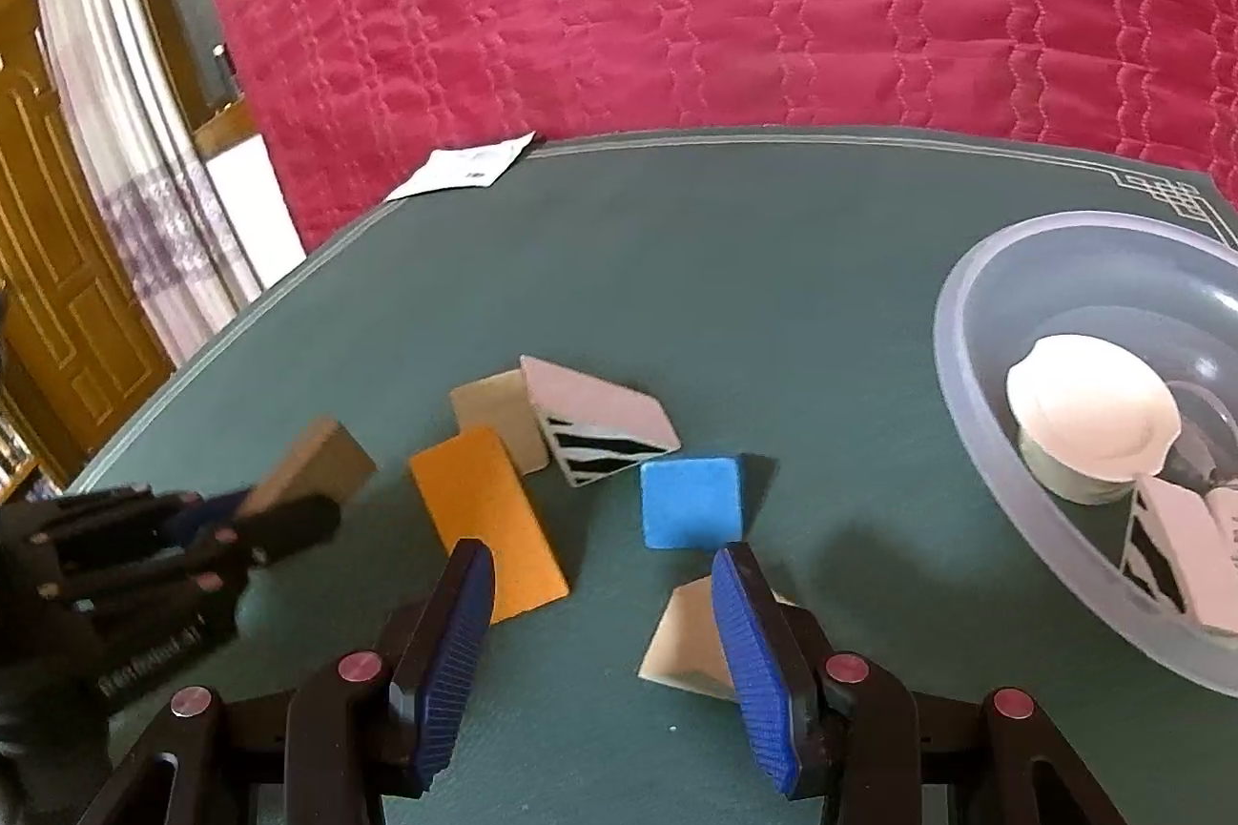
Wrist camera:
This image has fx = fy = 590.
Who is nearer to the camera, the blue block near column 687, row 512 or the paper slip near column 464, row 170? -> the blue block
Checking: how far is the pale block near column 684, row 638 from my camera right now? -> 15 cm
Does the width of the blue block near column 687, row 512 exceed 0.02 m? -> yep
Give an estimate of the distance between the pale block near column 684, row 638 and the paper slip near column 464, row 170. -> 51 cm
